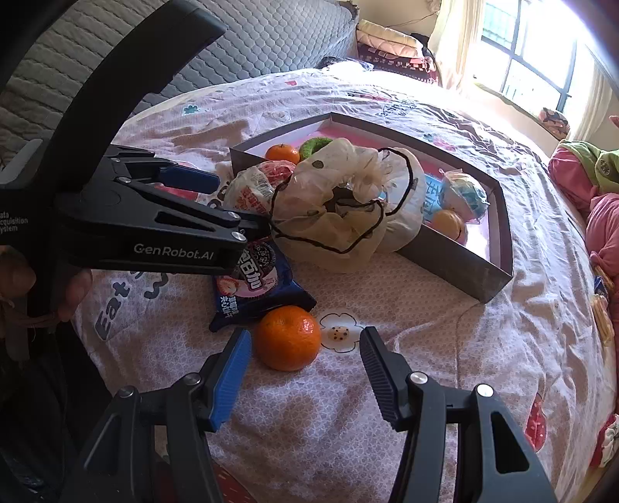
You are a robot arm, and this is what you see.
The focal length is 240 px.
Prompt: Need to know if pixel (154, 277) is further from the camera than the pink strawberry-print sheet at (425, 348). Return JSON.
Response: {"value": true}

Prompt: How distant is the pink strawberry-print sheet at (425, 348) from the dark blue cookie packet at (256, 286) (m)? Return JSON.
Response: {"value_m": 0.119}

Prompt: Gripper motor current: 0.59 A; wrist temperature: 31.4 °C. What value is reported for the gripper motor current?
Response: 0.59 A

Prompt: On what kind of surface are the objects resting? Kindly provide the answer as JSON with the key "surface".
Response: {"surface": "pale pink patterned cloth"}

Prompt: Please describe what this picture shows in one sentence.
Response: A black gripper with blue-tipped jaws is positioned around an orange fruit on a patterned cloth, with a dark packet and a shallow box of assorted items, including a sheer mesh bag, behind it.

